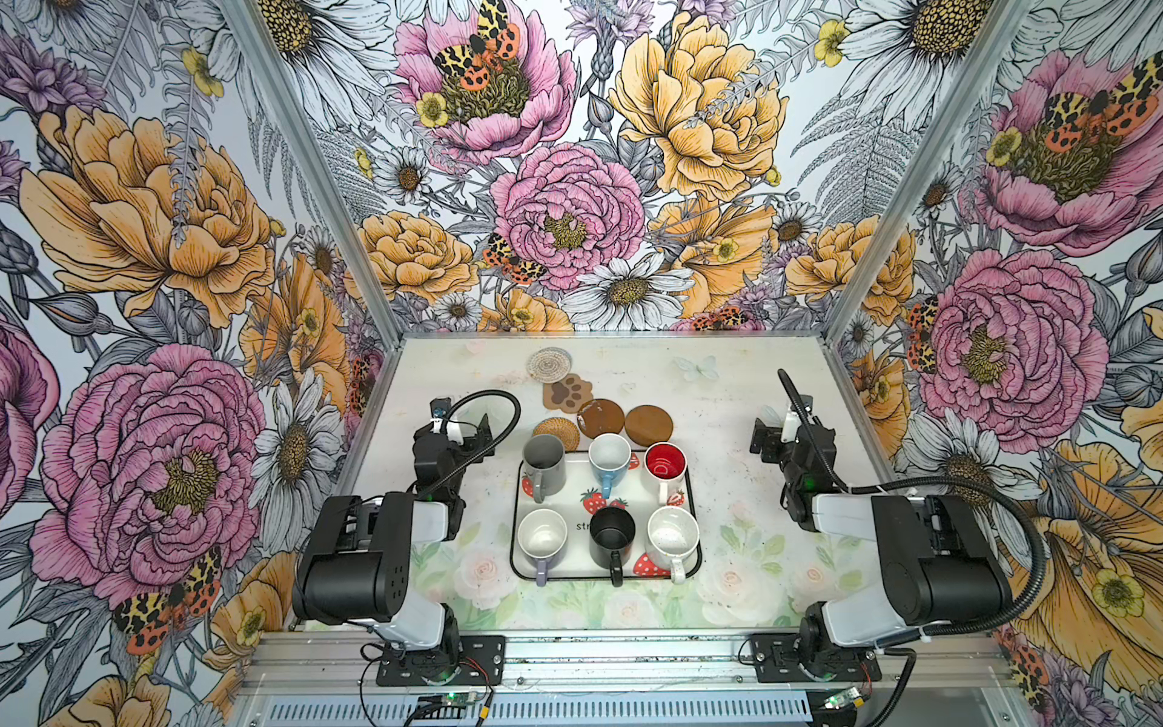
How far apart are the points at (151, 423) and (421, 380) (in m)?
0.593
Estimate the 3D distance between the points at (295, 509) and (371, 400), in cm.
35.9
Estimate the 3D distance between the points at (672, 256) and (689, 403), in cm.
35.5
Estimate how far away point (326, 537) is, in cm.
48.0
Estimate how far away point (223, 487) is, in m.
0.704
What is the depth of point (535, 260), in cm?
110.9
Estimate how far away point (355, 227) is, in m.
1.038
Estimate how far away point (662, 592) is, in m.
0.823
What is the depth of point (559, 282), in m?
1.160
